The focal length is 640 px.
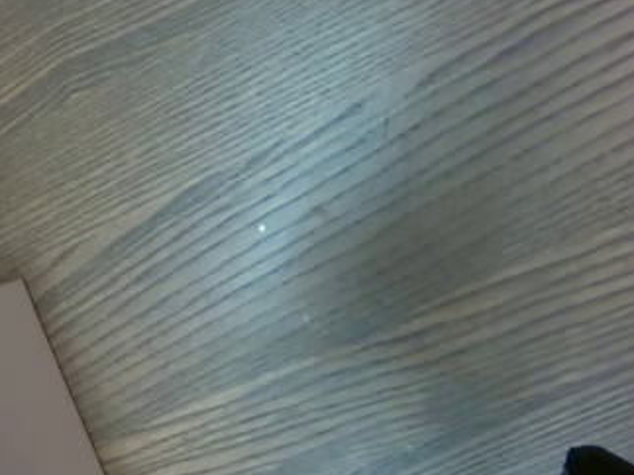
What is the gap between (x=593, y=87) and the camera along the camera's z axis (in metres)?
0.35

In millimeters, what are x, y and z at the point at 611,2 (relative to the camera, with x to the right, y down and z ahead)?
(151, -121, 349)

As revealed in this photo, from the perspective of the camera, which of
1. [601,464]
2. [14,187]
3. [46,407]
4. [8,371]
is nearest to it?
[601,464]

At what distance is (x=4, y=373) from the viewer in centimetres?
32.7

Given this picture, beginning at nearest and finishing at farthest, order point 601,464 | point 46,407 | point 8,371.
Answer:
point 601,464 < point 8,371 < point 46,407

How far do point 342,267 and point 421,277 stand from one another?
0.04m

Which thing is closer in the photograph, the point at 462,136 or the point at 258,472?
the point at 462,136

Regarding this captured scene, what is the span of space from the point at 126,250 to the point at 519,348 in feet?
0.77

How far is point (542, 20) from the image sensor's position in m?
0.35

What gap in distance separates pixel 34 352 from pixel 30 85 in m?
0.16

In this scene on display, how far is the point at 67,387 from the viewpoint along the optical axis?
0.38 m

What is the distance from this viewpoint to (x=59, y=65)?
37.0cm

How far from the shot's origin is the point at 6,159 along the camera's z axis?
0.38m

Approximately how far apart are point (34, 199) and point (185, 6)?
148 mm

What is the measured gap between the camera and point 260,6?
1.182 ft

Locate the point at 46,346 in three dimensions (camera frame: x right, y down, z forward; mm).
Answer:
(-168, 68, 379)

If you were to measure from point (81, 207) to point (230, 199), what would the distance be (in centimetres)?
9.3

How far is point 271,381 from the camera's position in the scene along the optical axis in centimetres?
37.7

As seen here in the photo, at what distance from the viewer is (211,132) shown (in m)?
0.37

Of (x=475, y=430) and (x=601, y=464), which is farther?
(x=475, y=430)

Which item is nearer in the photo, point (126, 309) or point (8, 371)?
point (8, 371)

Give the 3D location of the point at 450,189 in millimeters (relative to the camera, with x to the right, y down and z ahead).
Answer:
(72, -26, 362)

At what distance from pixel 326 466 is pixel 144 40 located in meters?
0.27
